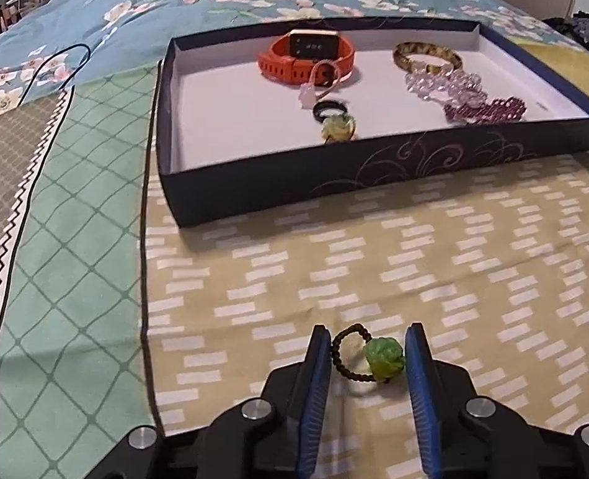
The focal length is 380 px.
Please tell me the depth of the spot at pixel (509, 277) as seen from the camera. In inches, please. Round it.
6 in
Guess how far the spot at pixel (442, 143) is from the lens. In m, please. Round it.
0.18 m
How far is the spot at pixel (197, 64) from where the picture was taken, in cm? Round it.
28 cm
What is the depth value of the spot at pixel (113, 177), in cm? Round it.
20 cm
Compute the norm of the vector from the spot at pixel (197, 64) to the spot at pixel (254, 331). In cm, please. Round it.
24 cm
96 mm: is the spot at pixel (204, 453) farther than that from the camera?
no
